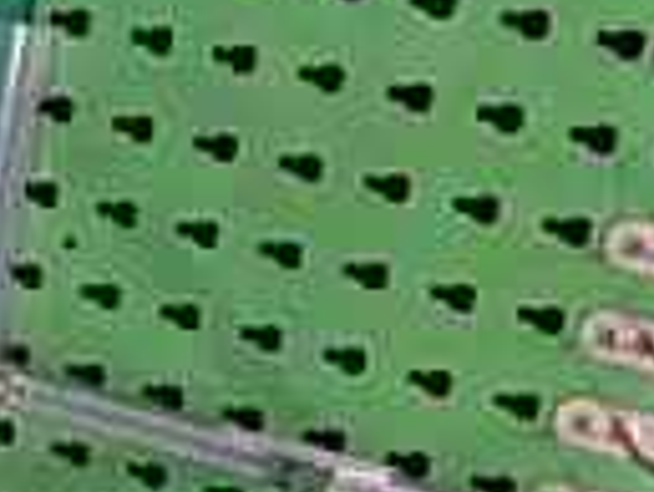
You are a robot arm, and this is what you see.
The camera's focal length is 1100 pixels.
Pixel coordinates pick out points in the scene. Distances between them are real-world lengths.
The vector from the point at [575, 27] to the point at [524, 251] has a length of 4.7 inches.
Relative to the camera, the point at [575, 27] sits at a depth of 23.5 inches.
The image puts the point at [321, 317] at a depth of 24.6 inches.
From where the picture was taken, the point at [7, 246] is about 25.3 inches away.
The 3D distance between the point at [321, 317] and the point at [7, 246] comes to 7.5 inches.
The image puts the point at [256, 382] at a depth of 25.0 inches.
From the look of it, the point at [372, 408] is 24.6 inches from the camera.
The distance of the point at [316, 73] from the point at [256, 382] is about 7.0 inches.
